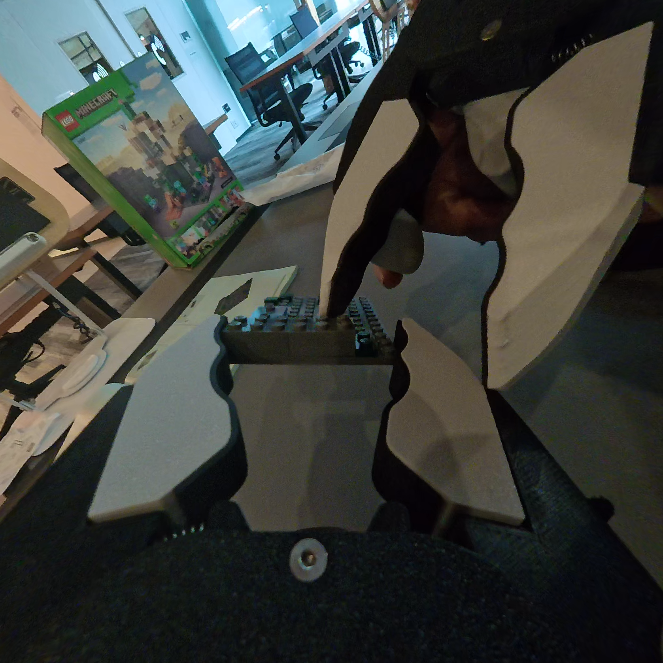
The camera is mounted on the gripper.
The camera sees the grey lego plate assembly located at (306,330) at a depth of 11.4 centimeters.
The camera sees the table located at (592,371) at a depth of 18.7 centimeters.
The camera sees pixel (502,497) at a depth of 6.4 centimeters.
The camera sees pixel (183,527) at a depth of 6.2 centimeters.
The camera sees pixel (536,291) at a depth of 8.3 centimeters.
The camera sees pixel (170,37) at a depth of 470.6 centimeters.
